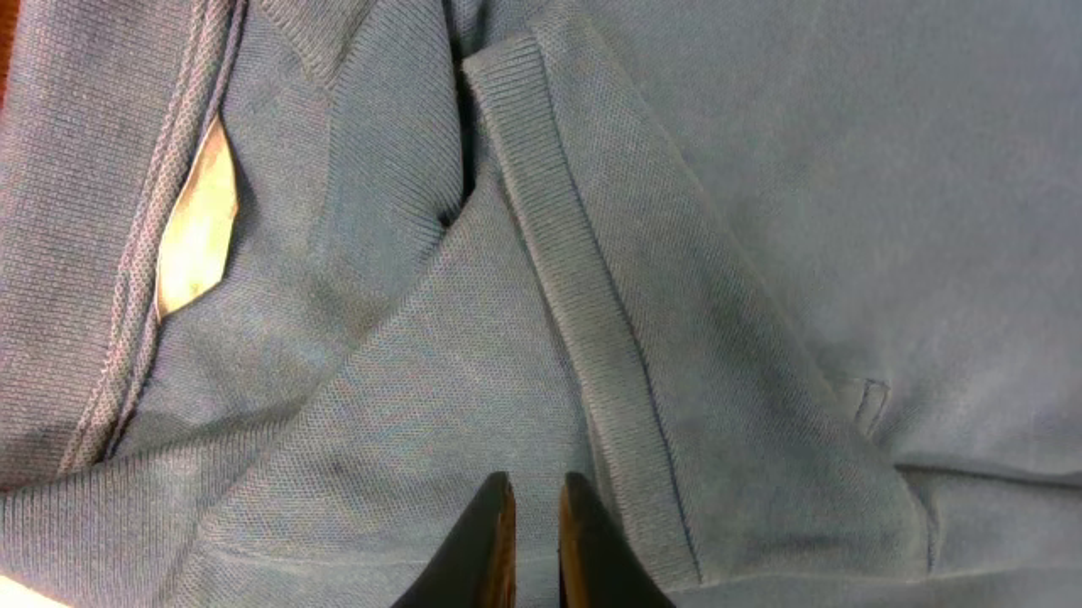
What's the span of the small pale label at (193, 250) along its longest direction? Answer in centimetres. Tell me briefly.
4.7 cm, roughly.
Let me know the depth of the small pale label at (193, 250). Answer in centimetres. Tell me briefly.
13.4 cm or so.
